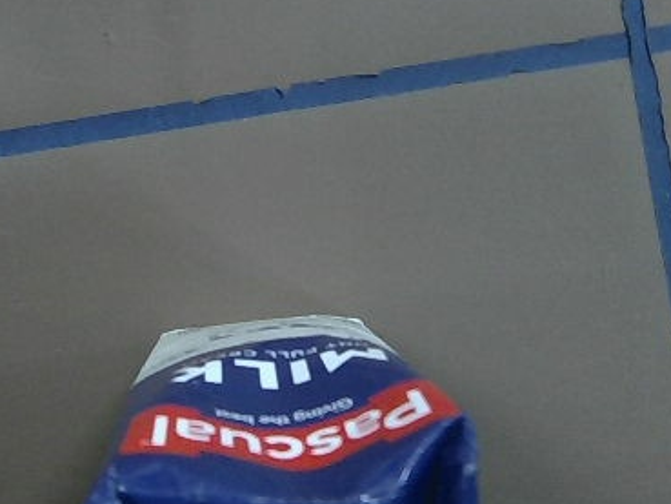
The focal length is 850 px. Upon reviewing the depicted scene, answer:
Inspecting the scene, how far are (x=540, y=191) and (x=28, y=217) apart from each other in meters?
0.191

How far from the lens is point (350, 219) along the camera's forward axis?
31.7 centimetres

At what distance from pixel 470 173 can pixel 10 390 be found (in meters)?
0.189

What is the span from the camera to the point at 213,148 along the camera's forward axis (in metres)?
0.310

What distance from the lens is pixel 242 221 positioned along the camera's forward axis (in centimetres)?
31.3

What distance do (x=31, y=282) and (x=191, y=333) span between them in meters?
0.064

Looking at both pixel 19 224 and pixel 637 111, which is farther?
pixel 637 111

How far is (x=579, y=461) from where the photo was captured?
330mm

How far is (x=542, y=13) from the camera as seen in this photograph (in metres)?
0.322

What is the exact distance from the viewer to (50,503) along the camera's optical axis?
308 mm

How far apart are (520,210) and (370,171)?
0.058 m

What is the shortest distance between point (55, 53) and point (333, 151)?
0.360 ft

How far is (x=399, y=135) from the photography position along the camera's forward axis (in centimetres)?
31.8

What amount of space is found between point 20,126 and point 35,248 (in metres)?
0.046

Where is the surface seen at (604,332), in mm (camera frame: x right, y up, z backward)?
(99, -29, -329)

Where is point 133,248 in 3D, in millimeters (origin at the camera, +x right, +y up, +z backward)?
(-75, 1, -308)

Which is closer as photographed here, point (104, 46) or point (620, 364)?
point (104, 46)

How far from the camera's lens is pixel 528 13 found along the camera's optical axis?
32.1cm

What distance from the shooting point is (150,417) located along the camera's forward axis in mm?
191

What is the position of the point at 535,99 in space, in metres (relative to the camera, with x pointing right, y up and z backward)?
(0.074, 0.057, -0.323)
